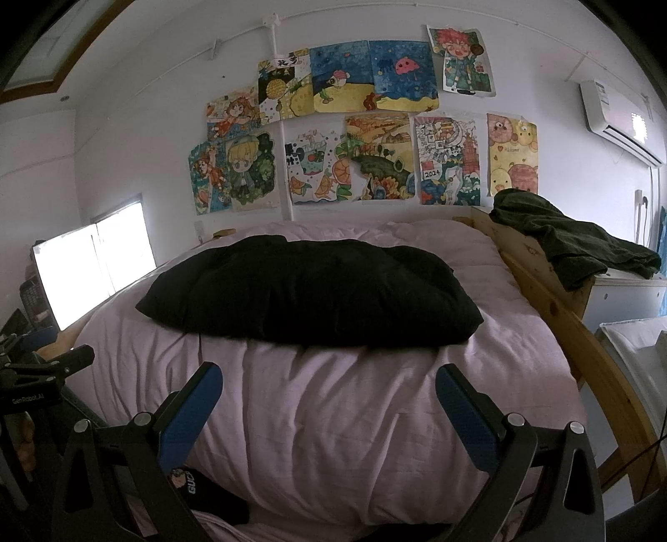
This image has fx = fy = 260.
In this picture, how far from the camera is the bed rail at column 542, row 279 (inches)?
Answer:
About 14 in from the camera.
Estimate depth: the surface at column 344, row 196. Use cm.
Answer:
Depth: 97 cm.
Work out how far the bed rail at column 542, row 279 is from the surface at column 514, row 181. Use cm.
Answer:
I'd say 55 cm.
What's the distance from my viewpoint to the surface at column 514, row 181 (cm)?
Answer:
67 cm, roughly.
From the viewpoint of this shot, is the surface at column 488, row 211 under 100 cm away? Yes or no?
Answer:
Yes.
